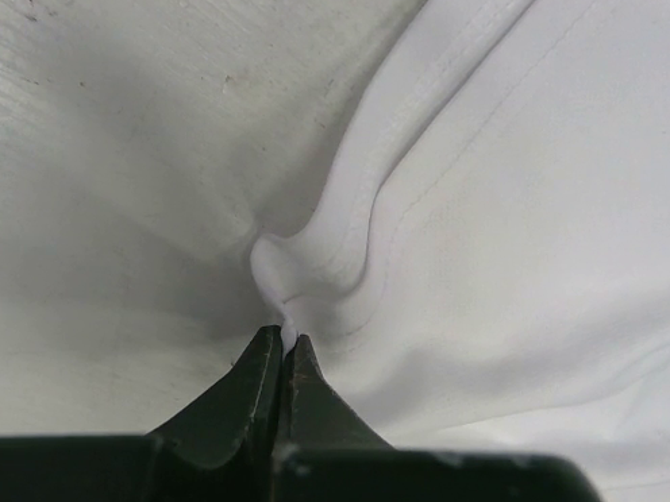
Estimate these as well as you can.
The real-world distance between the surface at 324,485 and the surface at 124,392 is approximately 5 inches.
As the crow flies, the surface at 438,360 to the surface at 601,41 is 4 inches.
Relative to the camera, the surface at 540,197 sits at a depth of 6 inches.
The Euclidean distance from the surface at 626,58 to the surface at 391,181 measures 3 inches.
Looking through the camera, the surface at 601,41 is about 6 inches away.
Between the surface at 438,360 and the surface at 391,181, the one that lies farther from the camera is the surface at 438,360.
Relative to the camera, the surface at 626,58 sits at a depth of 6 inches.
The distance from the camera to the surface at 124,392 is 6 inches.
